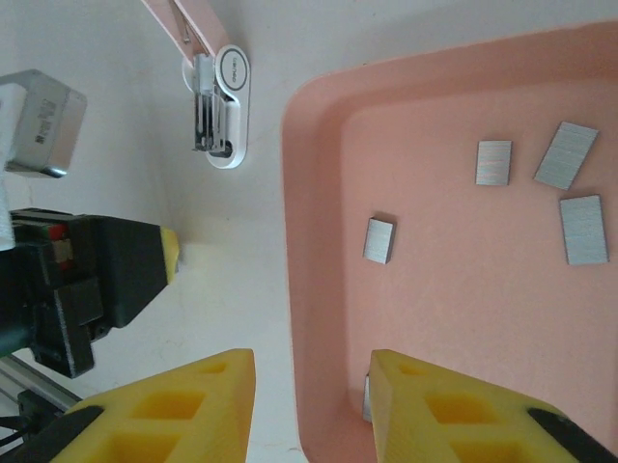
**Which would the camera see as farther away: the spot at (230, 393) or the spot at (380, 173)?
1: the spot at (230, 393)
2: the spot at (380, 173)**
2: the spot at (380, 173)

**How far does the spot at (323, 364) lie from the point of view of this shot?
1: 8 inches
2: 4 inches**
1: 8 inches

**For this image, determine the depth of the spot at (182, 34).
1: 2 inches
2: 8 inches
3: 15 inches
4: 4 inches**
2: 8 inches

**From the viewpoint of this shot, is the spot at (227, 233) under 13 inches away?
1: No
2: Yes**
2: Yes

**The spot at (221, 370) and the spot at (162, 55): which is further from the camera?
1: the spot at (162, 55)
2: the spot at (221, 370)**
1: the spot at (162, 55)

